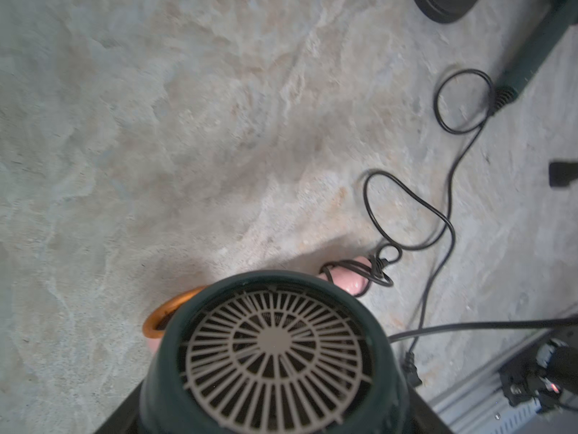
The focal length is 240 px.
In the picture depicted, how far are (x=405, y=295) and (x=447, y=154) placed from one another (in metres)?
0.19

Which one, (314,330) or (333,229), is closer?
(314,330)

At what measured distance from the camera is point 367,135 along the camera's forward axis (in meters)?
0.30

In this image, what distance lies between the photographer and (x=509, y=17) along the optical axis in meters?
0.36

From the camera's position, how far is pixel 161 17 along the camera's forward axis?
0.22 m

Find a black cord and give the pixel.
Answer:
(496,325)

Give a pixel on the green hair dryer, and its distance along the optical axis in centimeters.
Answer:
(271, 349), 6.9 centimeters

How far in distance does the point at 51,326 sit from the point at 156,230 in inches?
4.74

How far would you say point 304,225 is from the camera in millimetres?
280

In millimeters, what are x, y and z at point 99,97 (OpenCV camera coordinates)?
(-167, -98, 210)

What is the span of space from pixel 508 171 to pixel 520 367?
0.30 m

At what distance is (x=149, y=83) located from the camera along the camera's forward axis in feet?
0.73

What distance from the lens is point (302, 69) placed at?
10.57 inches

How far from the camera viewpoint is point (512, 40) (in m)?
0.37

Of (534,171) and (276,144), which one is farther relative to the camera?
(534,171)

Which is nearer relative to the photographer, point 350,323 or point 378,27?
point 350,323

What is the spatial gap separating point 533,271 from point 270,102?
0.50 m

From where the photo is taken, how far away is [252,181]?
258mm

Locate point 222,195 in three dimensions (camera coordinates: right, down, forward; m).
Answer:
(-0.069, -0.020, 0.249)
